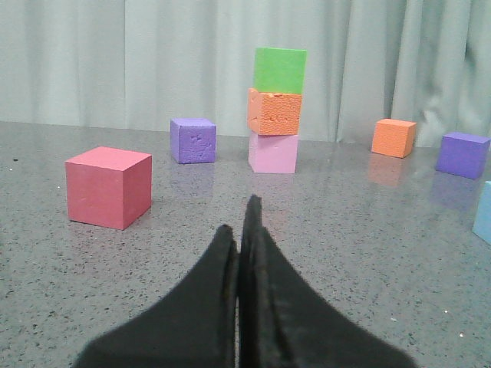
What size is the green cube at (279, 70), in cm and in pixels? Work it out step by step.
Actual size ≈ 7.0 cm
Edges: (255, 69), (304, 72)
Size in pixels = √((304 − 255)² + (72 − 69)²) = 49 px
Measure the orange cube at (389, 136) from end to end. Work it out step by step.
Actual size ≈ 7.3 cm
Edges: (374, 135), (413, 140)
Size in pixels = √((413 − 374)² + (140 − 135)²) = 39 px
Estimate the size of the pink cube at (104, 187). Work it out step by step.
Actual size ≈ 8.0 cm
Edges: (67, 186), (150, 189)
Size in pixels = √((150 − 67)² + (189 − 186)²) = 83 px
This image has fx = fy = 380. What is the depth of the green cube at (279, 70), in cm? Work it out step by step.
Depth = focal length × actual size / size in pixels = 380 × 7.0 / 49 = 54.3 cm
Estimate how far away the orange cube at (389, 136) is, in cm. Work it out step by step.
Depth = focal length × actual size / size in pixels = 380 × 7.3 / 39 = 71.1 cm
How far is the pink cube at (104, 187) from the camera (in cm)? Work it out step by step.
Depth = focal length × actual size / size in pixels = 380 × 8.0 / 83 = 36.6 cm
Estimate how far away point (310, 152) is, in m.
0.699
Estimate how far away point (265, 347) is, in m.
0.067
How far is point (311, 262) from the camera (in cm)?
32.9
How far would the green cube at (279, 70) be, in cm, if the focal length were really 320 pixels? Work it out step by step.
Depth = focal length × actual size / size in pixels = 320 × 7.0 / 49 = 45.7 cm
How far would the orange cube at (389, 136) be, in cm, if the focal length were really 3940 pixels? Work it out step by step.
Depth = focal length × actual size / size in pixels = 3940 × 7.3 / 39 = 737.5 cm
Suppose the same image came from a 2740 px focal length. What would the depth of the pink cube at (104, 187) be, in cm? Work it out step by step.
Depth = focal length × actual size / size in pixels = 2740 × 8.0 / 83 = 264.1 cm
